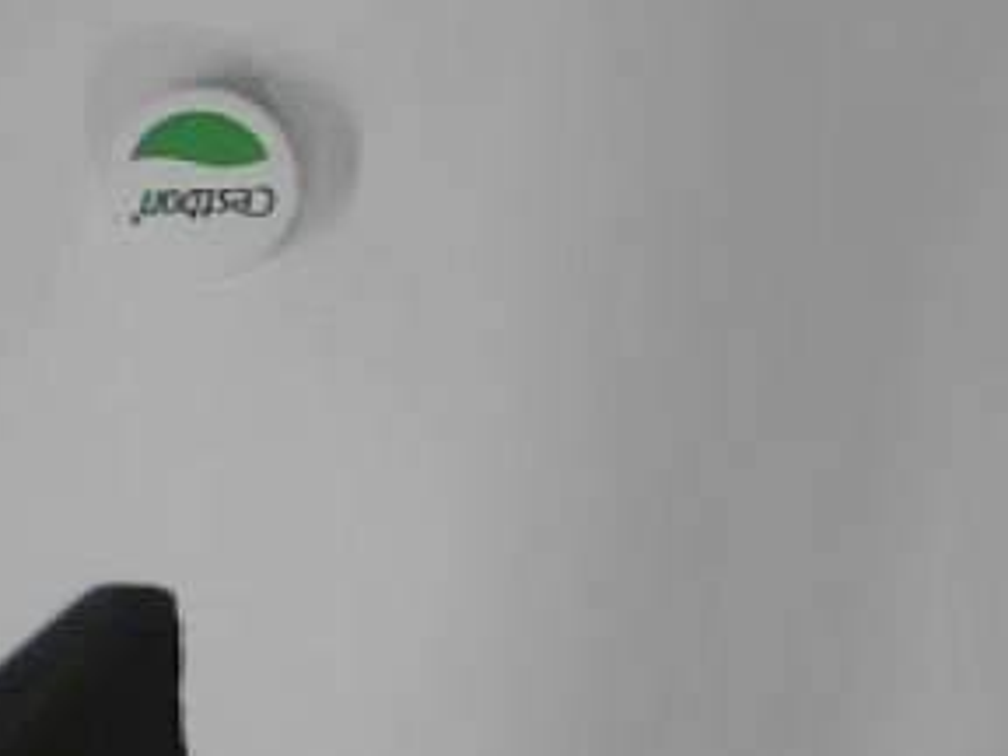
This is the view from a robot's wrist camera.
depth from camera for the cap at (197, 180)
Approximately 28.0 centimeters
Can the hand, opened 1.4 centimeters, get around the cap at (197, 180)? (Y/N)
N
